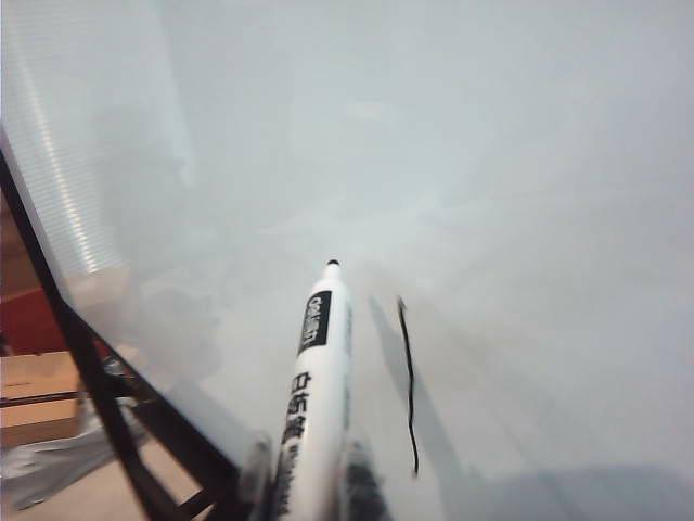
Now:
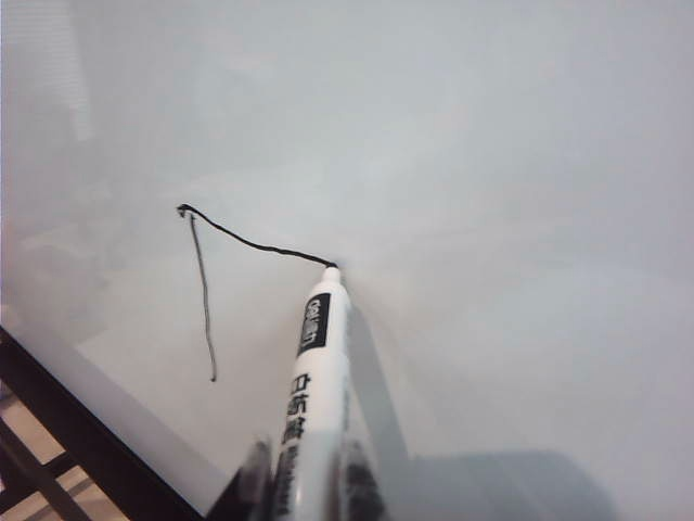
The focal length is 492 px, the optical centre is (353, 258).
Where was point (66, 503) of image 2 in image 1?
out of view
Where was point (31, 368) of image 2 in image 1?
[187, 430]
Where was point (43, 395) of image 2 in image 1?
[201, 460]
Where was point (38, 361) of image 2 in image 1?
[194, 424]
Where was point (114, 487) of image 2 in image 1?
out of view
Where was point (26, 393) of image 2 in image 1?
[185, 458]
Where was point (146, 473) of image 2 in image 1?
out of view
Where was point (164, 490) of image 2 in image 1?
out of view
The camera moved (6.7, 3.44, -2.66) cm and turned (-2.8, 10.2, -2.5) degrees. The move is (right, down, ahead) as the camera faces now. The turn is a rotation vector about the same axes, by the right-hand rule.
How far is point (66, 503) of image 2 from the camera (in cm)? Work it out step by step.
Same point in image 1: out of view, so can't triangulate
Depth by eye ≈ 82.6 cm
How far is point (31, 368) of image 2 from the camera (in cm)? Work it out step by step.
Same point in image 1: (187, 430)
Lens distortion: small
With the camera's turn undone = (187, 430) rotated by (2.8, -10.2, 2.5) degrees = (78, 406)
Disparity in x = 78 - 31 = 47 px
Pixels from centre = 78 - 353 = -275 px
Depth = (focal length * move right - pixels from centre * move ahead) / disparity = (492 * 6.7 - (-275) * (-2.66)) / 47 = (3296.4 - 731.5) / 47 = 2564.9 / 47 = 54.6 cm
